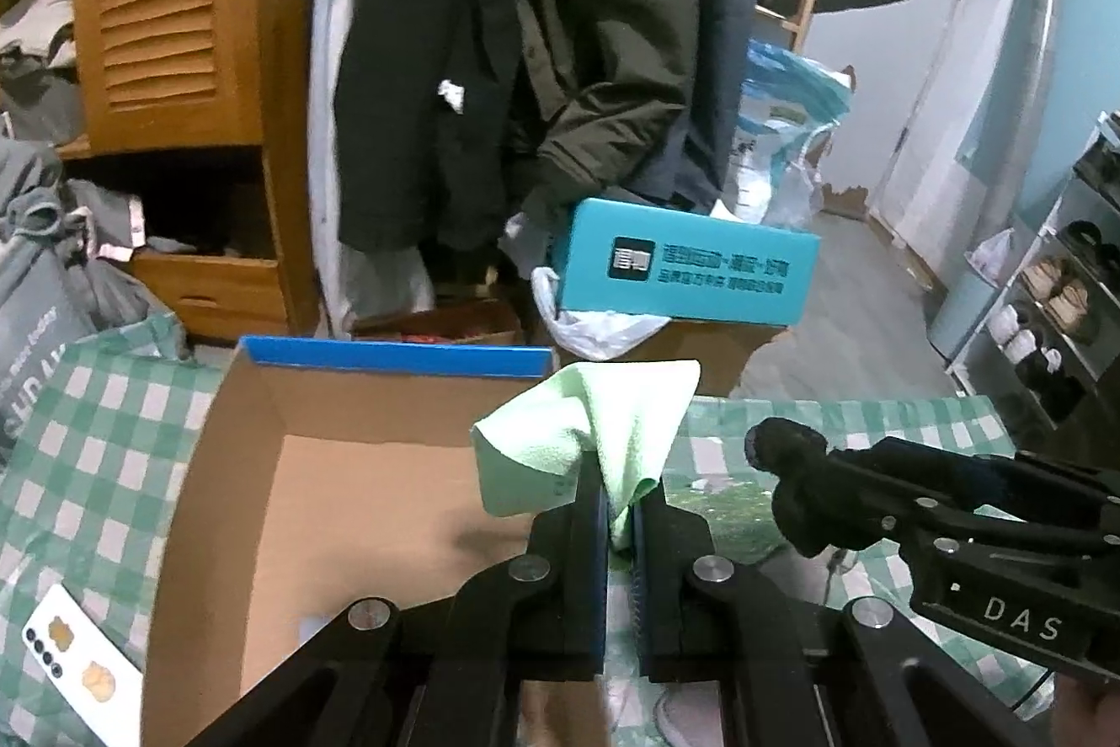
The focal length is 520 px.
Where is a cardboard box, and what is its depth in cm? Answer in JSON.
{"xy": [623, 257], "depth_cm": 60.8}
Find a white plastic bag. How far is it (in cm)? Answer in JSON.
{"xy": [600, 337], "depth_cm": 62.6}
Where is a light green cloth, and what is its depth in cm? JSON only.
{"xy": [618, 409], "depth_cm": 13.0}
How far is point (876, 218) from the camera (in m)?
1.88
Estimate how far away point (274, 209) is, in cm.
64.4
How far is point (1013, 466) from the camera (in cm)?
14.7
